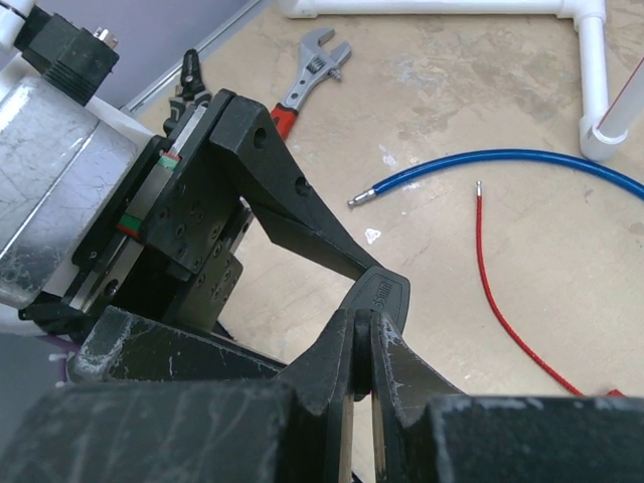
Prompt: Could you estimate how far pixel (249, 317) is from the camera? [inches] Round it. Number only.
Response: 19

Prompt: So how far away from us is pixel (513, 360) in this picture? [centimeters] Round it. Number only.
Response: 40

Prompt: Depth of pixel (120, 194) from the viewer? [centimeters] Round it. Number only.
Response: 15

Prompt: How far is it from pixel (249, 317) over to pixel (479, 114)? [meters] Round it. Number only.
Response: 0.34

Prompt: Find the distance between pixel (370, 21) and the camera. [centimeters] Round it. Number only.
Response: 56

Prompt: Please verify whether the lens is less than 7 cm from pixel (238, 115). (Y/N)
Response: N.

